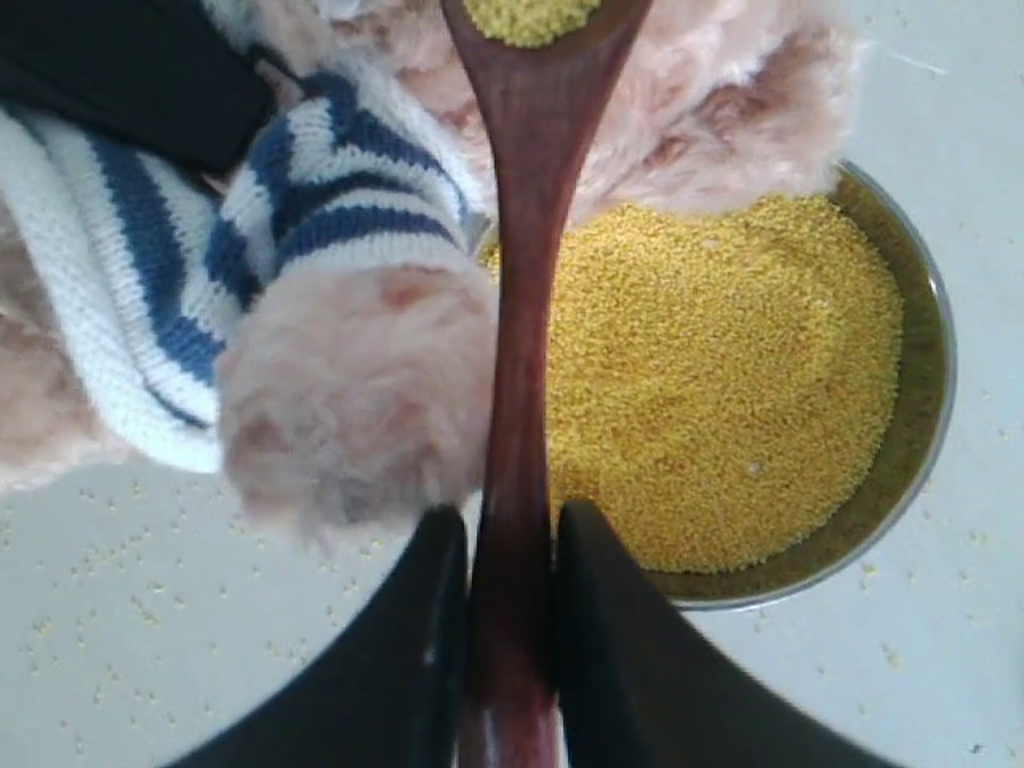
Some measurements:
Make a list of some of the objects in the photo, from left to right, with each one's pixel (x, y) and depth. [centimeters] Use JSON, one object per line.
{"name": "black plastic part", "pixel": [154, 76], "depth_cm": 14.7}
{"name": "pink plush toy", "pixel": [344, 396], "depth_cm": 11.2}
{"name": "yellow millet grain", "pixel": [719, 388], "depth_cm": 24.2}
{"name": "metal bowl", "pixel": [911, 445], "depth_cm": 22.1}

